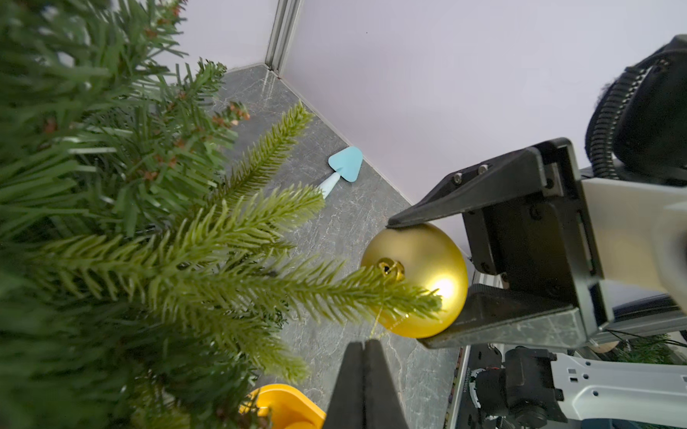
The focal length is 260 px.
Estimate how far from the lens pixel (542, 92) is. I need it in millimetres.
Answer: 431 mm.
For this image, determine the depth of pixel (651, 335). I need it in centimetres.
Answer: Its depth is about 53.4 cm.
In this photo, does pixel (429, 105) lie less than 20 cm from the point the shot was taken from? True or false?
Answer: false
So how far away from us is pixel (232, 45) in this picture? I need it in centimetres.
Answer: 55.7 cm or so.
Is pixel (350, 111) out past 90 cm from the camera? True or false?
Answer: false
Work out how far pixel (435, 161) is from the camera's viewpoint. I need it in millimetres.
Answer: Its depth is about 580 mm.
